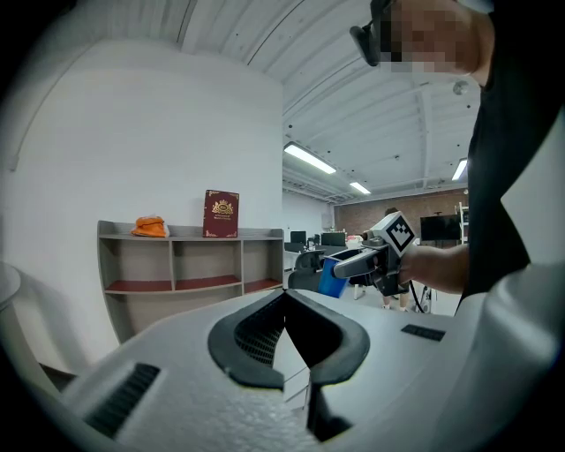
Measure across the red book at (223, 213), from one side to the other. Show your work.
Physical size ≈ 15.8 cm
Opposite edges: (204, 213), (238, 214)
Size in the image = √((238 - 204)² + (214 - 213)²) = 34 px
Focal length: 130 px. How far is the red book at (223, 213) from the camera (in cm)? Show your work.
Depth = focal length · physical size / size in the image = 130 · 15.8 / 34 = 60.4 cm
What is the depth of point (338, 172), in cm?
324.5
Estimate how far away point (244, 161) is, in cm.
78.3
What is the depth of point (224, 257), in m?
0.686
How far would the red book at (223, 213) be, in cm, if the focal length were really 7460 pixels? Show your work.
Depth = focal length · physical size / size in the image = 7460 · 15.8 / 34 = 3466.7 cm
